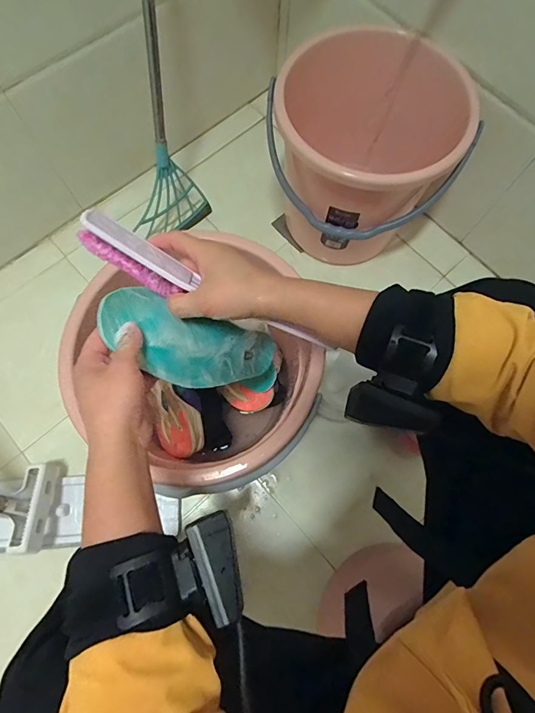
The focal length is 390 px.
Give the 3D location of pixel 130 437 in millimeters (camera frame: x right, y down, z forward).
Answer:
(-102, 60, 289)

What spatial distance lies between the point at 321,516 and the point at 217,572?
0.506 meters

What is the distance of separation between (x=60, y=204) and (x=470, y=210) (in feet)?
2.701

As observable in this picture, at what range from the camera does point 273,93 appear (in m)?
0.597

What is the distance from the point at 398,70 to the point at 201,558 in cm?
77.9

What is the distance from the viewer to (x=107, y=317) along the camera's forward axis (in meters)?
0.329

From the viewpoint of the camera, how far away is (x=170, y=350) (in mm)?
354

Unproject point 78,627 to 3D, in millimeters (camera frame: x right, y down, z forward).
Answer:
(-114, 163, 235)

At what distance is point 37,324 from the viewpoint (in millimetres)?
776

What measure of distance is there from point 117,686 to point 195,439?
1.214 feet

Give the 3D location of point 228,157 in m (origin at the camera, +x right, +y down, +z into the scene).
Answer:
(-0.084, -0.435, 0.854)

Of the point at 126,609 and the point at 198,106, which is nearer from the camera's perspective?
the point at 126,609

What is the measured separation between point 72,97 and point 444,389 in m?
0.721

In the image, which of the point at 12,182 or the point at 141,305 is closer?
the point at 141,305

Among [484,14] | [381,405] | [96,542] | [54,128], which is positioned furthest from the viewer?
[54,128]

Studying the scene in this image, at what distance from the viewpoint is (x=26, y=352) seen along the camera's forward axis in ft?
2.531

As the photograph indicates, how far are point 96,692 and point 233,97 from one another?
1033mm

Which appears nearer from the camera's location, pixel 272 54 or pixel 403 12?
pixel 403 12

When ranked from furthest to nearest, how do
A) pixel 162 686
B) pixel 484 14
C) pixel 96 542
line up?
pixel 484 14 → pixel 96 542 → pixel 162 686

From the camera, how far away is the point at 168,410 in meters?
0.615

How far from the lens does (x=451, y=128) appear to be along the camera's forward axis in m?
0.671

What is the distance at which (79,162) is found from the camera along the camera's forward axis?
0.726 m

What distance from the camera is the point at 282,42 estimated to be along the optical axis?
0.831 metres
